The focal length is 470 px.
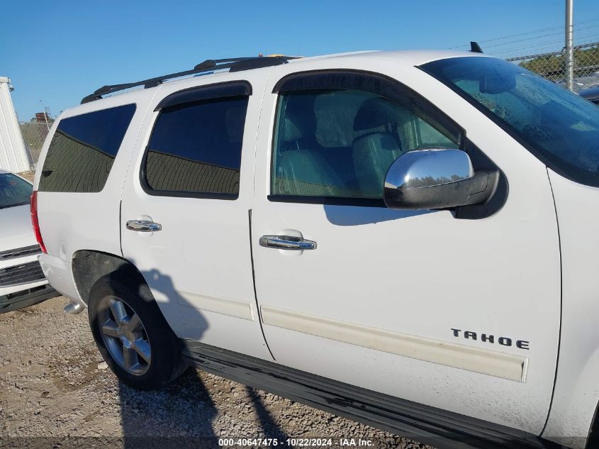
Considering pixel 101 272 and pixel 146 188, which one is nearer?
pixel 146 188

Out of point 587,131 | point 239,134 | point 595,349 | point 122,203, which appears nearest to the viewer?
point 595,349

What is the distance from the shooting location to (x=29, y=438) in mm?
2947

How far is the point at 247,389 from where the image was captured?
3238 mm

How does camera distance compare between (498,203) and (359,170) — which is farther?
(359,170)

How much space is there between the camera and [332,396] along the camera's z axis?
2.27 metres

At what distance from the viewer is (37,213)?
12.0ft

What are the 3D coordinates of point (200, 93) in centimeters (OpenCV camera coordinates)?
(-57, -75, 271)

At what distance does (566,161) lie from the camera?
167 centimetres

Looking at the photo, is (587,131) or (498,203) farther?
(587,131)

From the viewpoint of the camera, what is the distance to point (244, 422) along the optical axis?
2.88 meters

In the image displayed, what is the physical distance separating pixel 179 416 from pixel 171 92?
6.69ft

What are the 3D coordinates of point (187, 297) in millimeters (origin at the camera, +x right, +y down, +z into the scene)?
(-642, 419, 2695)

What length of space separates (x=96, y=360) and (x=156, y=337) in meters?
1.22

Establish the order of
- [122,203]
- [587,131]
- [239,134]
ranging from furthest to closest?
[122,203]
[239,134]
[587,131]

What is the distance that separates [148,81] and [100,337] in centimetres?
185

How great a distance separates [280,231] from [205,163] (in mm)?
703

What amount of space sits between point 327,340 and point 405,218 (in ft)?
2.34

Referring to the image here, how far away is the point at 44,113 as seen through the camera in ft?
57.1

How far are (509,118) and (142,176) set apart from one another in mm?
2093

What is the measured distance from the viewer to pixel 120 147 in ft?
10.0

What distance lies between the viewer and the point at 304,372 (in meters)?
2.39

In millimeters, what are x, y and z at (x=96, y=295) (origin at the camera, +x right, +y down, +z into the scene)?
(-1399, 487, 3232)
